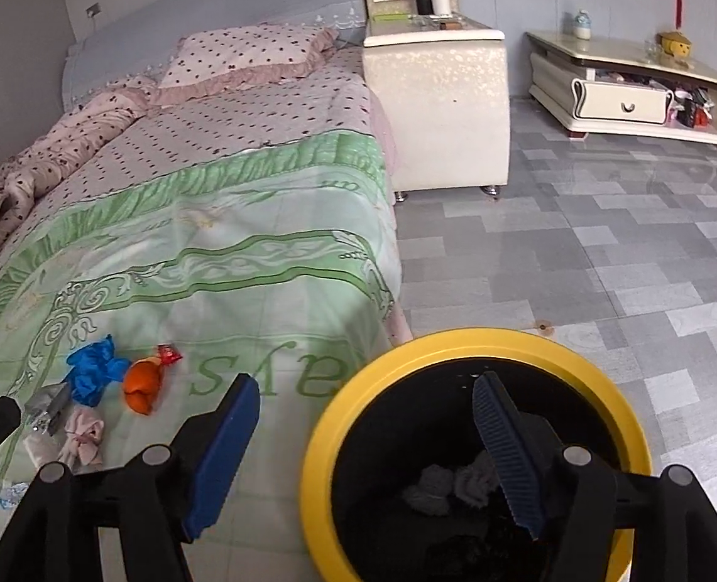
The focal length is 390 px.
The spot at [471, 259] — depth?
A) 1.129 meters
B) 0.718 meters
A

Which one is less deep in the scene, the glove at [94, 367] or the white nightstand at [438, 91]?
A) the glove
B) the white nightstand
A

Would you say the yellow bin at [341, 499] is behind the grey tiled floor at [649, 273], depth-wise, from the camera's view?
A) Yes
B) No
B

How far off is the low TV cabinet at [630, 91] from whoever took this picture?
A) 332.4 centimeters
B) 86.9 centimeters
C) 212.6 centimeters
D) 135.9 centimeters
D

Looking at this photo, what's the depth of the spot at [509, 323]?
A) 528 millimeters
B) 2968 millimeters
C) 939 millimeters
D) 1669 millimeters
C

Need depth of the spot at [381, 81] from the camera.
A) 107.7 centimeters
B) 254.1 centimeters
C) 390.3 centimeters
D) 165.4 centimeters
A

